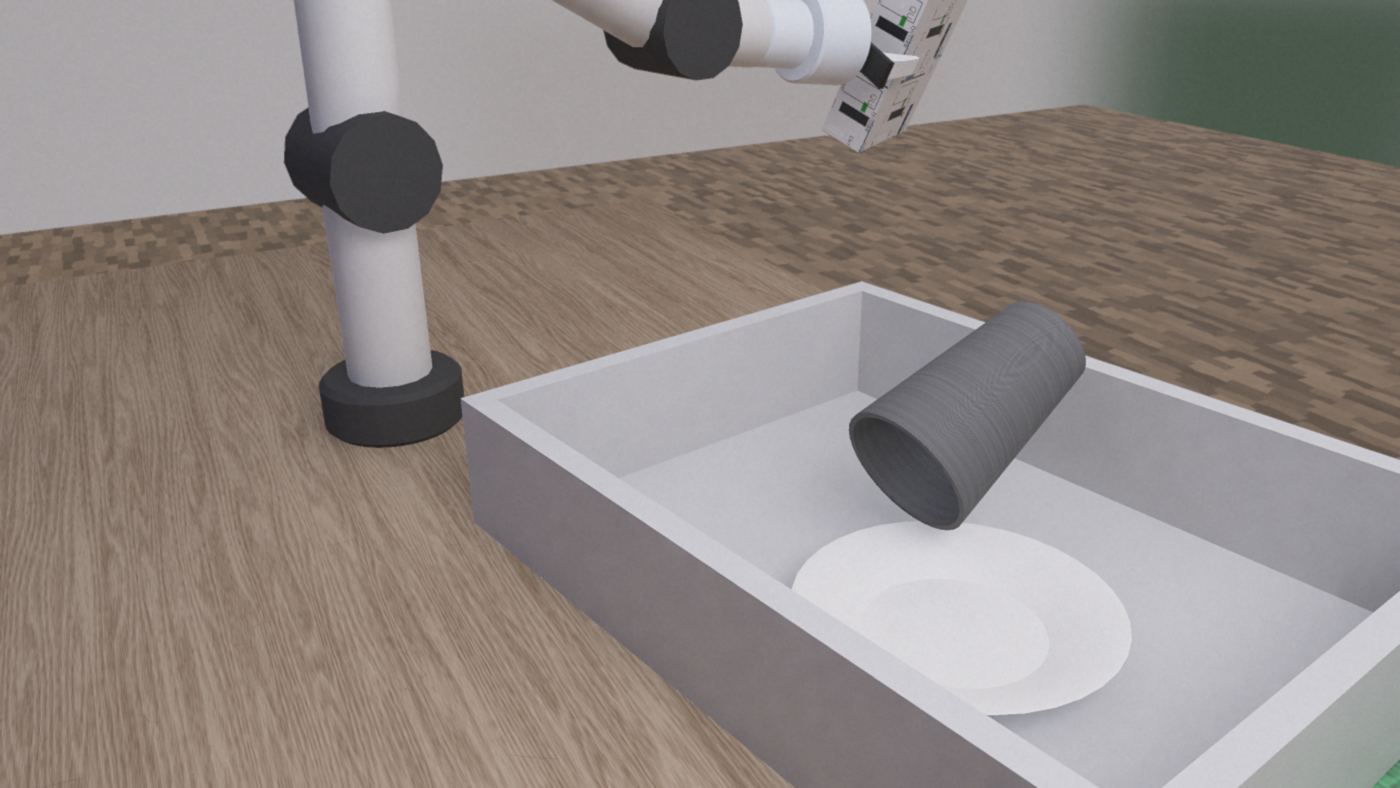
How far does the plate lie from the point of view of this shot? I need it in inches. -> 20.8
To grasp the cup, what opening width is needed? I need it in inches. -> 2.4
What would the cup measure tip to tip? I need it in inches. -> 4.9
